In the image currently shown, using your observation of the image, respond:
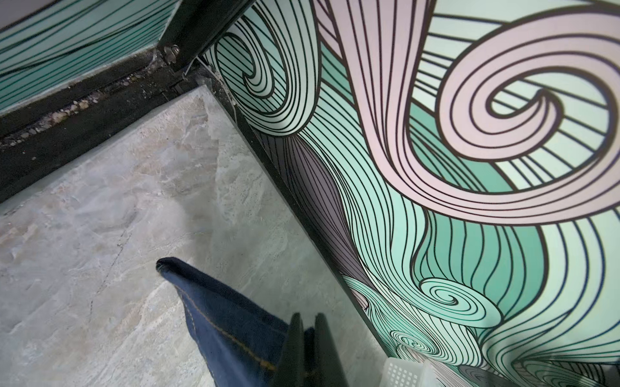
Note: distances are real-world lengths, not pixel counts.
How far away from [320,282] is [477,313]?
0.789ft

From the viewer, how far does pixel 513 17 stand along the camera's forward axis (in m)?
0.118

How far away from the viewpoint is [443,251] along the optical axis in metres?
0.271

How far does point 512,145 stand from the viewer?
15.8cm

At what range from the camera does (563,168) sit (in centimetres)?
15.2

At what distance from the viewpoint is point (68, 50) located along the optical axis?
153 mm

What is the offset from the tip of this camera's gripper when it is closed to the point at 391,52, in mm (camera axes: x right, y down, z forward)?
(62, -149, 63)

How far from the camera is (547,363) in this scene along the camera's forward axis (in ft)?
1.032

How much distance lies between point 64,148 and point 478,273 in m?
0.449

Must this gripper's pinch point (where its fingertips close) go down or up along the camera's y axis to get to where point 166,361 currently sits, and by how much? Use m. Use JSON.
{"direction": "down", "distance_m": 0.106}

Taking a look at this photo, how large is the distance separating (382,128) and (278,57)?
0.387 feet

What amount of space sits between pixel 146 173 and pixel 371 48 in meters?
0.218

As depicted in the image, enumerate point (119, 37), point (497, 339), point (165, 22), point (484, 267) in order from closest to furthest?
point (119, 37) → point (165, 22) → point (484, 267) → point (497, 339)

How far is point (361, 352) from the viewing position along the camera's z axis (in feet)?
1.705

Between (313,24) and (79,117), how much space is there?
226 mm

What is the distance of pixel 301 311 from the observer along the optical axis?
0.362m

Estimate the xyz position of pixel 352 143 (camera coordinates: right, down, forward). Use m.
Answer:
(0.049, -0.054, 0.231)

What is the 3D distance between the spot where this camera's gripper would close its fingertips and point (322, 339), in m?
0.021

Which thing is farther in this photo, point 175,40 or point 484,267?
point 484,267

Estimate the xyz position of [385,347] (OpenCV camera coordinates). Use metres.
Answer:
(0.232, 0.412, 0.633)

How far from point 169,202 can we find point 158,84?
0.419ft

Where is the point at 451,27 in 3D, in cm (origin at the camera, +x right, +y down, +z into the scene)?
(8.9, -9.8, 13.3)

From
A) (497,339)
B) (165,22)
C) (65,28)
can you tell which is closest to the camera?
(65,28)

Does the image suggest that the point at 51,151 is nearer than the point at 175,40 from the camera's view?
Yes

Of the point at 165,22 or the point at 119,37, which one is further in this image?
the point at 165,22

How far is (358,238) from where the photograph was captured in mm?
350

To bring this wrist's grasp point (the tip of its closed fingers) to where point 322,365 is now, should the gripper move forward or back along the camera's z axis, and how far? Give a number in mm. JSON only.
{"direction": "back", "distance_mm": 30}
